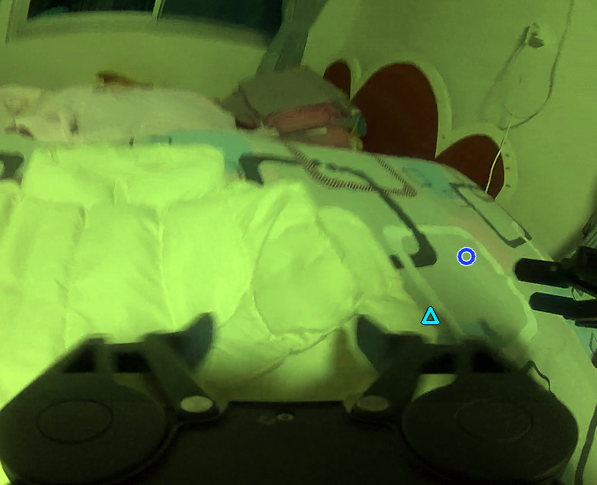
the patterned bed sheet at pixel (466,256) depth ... 0.427 meters
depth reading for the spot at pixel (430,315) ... 0.293 meters
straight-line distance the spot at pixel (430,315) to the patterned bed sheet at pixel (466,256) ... 0.193 meters
